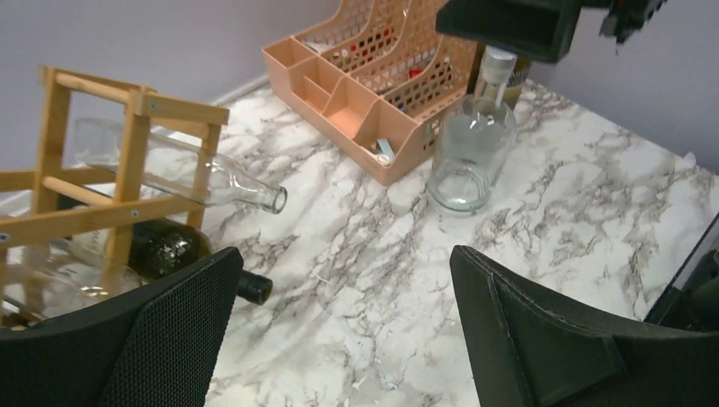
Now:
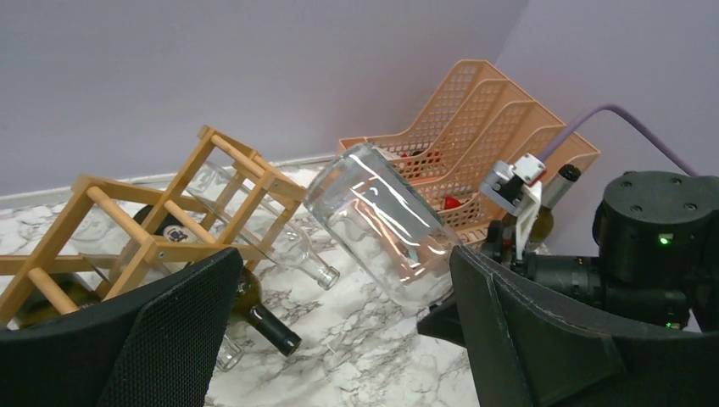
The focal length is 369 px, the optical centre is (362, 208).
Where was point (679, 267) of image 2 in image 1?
out of view
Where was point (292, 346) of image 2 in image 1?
[260, 292]
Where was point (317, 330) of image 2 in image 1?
[301, 264]
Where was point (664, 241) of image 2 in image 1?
moved
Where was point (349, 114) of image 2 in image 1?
[264, 16]
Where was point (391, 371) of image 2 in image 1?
[398, 280]
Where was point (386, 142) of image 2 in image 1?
[320, 35]
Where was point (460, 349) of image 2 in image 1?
[472, 229]
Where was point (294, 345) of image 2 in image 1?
[263, 290]
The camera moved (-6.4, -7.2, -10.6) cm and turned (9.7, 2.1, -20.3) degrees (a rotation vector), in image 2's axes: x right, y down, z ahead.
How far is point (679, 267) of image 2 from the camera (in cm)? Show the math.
Match in image 1: out of view, so can't triangulate
Depth by eye ≈ 23.7 cm
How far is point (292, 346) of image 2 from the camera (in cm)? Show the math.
Match in image 1: (260, 292)
Lens distortion: small
Without the rotation = (260, 292) rotated by (-9.7, -2.1, 20.3) degrees = (205, 314)
Shift in x = 205 − 292 = -87 px
Pixels from centre = 205 − 362 = -157 px
Depth = (focal length × move right − pixels from centre × move ahead) / shift = (369 × (-6.4) − (-157) × (-10.6)) / (-87) = (-2361.6 − 1664.2) / (-87) = -4025.8 / (-87) = 46.3 cm
